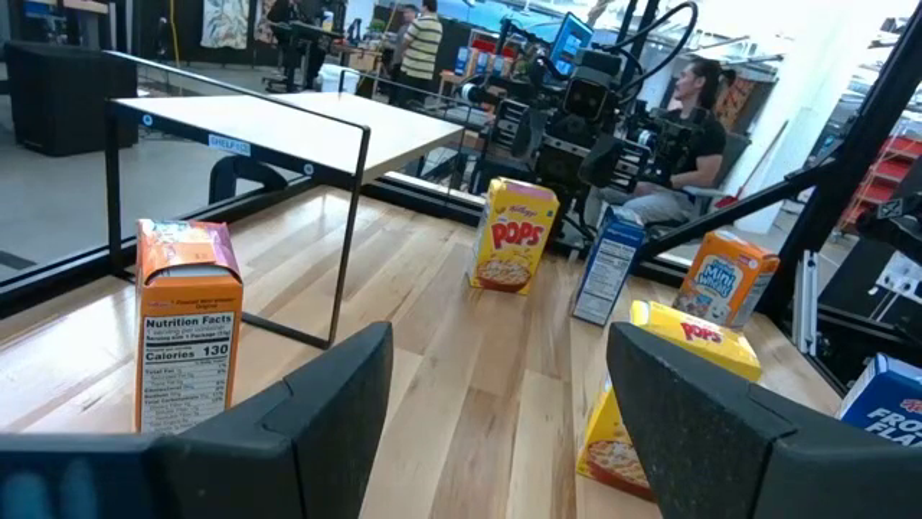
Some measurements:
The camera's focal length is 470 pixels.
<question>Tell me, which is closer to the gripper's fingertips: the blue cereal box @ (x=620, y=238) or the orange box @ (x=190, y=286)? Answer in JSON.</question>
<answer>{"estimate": "orange box"}</answer>
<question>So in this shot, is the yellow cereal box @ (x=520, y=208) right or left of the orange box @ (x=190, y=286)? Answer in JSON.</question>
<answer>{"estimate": "right"}</answer>
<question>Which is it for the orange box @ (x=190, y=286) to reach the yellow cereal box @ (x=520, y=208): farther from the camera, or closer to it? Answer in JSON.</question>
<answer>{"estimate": "farther"}</answer>
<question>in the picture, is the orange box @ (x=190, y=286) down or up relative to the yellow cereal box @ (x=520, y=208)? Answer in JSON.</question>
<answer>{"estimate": "down"}</answer>
